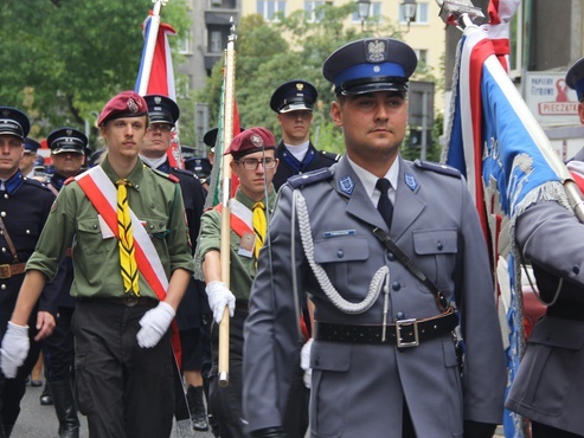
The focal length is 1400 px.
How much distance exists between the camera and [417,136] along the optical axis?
2506 centimetres

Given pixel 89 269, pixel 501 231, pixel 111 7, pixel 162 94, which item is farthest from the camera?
pixel 111 7

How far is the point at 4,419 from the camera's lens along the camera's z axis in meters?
8.13

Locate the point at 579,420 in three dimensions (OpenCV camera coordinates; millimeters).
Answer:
(902, 633, 4432)

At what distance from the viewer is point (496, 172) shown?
526 centimetres

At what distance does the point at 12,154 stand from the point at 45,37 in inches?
978

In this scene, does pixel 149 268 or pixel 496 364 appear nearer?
pixel 496 364

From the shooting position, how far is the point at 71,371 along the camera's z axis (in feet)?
33.9

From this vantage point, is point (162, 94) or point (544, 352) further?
point (162, 94)

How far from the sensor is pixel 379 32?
5868 centimetres

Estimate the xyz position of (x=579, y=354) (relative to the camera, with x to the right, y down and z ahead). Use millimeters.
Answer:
(909, 429, 4470)

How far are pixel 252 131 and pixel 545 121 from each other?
1134cm

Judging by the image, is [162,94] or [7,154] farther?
[162,94]

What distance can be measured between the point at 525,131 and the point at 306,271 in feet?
3.27

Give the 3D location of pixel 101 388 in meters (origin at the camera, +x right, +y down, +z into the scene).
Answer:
(-0.91, 0.82, 6.70)

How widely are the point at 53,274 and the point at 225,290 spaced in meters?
1.03

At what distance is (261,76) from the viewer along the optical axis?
5966 cm

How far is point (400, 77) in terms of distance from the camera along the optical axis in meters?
4.61

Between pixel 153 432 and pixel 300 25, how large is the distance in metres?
54.7

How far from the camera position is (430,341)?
14.7 ft

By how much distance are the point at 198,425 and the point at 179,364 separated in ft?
12.2

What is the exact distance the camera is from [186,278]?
23.2 feet

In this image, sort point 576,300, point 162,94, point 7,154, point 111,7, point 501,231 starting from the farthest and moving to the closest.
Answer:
point 111,7 > point 162,94 > point 7,154 > point 501,231 > point 576,300
